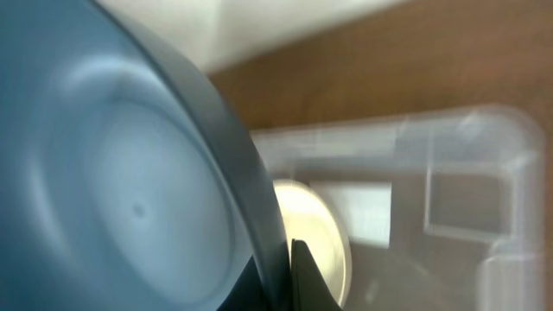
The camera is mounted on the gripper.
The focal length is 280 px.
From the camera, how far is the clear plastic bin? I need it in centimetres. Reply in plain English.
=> Looks like 28.7 cm.
